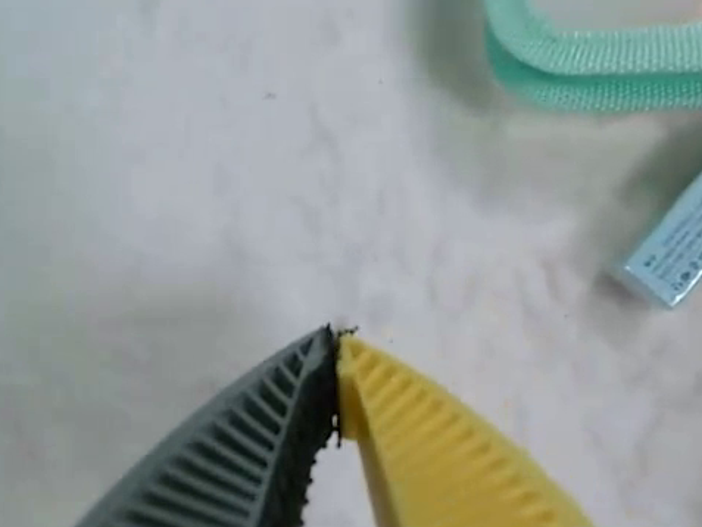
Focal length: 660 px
Query: For this image, determine the depth of the spot at pixel (x=484, y=348).
Result: 7 inches
Query: am i right that the spot at pixel (x=186, y=246) is further from camera than the spot at pixel (x=376, y=465)
Return a boolean.
Result: True
Query: how far away is the spot at pixel (x=31, y=523) from the spot at pixel (x=598, y=411)
Result: 6 inches
Query: Does the gap between the lens and the spot at pixel (x=31, y=523) exceed 4 inches? Return a boolean.
Result: True
Query: I want to know how far the spot at pixel (x=604, y=208) is from the camera.
Result: 6 inches
